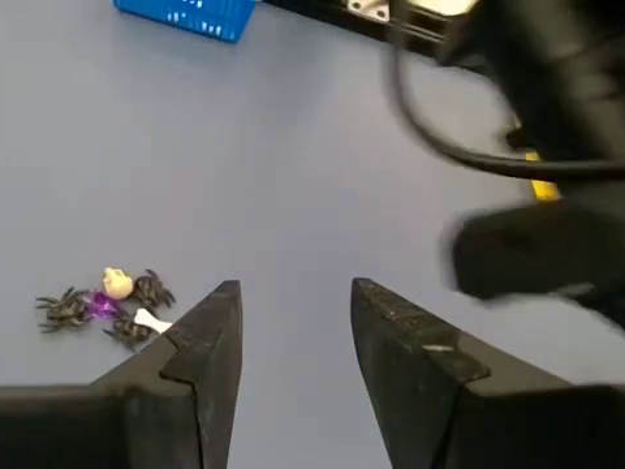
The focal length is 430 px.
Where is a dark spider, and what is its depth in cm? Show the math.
Location: (65, 310)
Opposite edges: (45, 312), (86, 306)
Apparent span = sqrt((86 - 45)**2 + (312 - 306)**2) = 41 px
Real span ~ 2.3 cm
Depth = focal length * real span / apparent span = 430 * 2.3 / 41 = 24.1 cm
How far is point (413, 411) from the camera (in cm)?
7.2
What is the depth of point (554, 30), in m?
0.162
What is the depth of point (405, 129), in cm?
42.3
